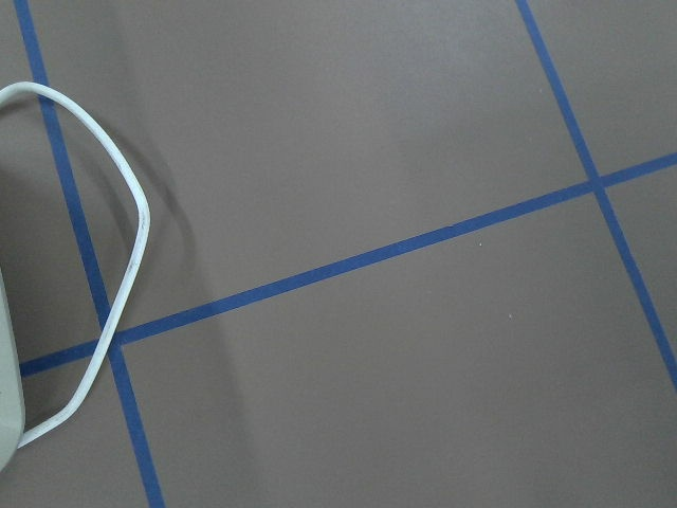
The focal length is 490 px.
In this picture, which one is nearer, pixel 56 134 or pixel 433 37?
pixel 56 134

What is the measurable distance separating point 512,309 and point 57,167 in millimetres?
374

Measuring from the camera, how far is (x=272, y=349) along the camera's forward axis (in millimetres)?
373

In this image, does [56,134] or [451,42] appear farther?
[451,42]

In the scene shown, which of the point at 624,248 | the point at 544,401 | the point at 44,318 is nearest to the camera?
the point at 44,318

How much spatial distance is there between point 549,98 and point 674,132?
11.7 centimetres

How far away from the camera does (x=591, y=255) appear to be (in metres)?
0.408

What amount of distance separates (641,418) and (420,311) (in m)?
0.198

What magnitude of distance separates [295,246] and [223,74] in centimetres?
15.4

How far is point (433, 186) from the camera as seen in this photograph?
1.325 feet

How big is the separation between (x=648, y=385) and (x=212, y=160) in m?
0.395

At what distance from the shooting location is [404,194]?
15.78 inches

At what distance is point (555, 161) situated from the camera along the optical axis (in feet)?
1.370

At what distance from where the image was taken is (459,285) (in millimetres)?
394

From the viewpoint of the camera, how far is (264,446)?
0.362m

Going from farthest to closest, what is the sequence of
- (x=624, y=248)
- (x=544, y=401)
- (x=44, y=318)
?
(x=624, y=248), (x=544, y=401), (x=44, y=318)

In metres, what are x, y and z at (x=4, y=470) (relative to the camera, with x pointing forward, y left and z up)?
(0.342, 0.235, -0.151)

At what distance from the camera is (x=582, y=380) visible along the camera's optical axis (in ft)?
1.284

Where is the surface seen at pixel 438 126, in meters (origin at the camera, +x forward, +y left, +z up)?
(0.412, -0.084, 0.109)

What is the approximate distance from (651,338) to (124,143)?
45.3 centimetres

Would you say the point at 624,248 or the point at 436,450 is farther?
the point at 624,248

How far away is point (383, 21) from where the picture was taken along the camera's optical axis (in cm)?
42.2

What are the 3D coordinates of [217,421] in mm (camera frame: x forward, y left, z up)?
(361, 89, -122)
